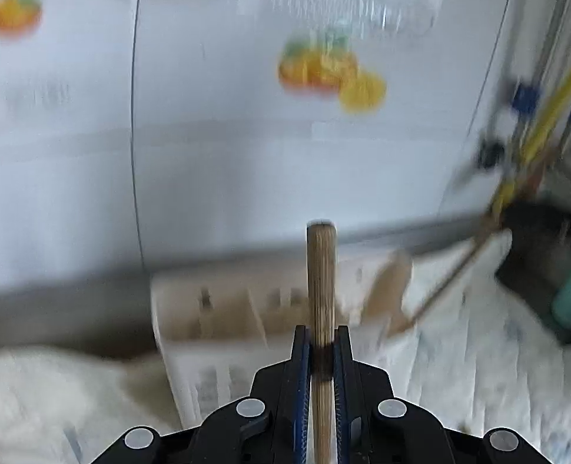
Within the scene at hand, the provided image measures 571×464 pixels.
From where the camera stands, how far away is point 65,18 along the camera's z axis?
0.512ft

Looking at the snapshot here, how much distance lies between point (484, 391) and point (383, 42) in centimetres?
37.6

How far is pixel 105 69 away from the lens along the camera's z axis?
0.187m

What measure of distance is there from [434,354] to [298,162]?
0.902ft

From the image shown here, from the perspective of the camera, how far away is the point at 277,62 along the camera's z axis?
23.2cm

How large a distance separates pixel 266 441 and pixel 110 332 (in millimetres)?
252

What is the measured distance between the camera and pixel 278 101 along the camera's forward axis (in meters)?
0.250

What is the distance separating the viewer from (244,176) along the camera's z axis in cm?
27.7

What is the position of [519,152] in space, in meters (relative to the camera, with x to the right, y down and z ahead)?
(0.262, -0.093, 0.343)

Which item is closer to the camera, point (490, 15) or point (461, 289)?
point (490, 15)

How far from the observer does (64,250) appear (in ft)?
0.797

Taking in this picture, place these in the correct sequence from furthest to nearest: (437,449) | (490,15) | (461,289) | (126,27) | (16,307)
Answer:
(461,289)
(490,15)
(16,307)
(126,27)
(437,449)

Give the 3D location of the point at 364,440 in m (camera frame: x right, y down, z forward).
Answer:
(0.017, 0.047, 0.071)

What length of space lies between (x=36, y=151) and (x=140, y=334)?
0.174 m

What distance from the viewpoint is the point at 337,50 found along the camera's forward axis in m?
0.242

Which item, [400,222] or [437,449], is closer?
[437,449]

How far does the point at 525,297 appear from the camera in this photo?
494mm

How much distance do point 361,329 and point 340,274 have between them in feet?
0.211

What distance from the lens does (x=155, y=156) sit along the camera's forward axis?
0.778 ft

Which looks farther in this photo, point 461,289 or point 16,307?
point 461,289

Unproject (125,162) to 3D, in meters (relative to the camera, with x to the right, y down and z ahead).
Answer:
(-0.110, -0.048, 0.229)

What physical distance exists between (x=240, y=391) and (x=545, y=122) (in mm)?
458

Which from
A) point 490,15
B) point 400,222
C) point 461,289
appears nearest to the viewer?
point 490,15
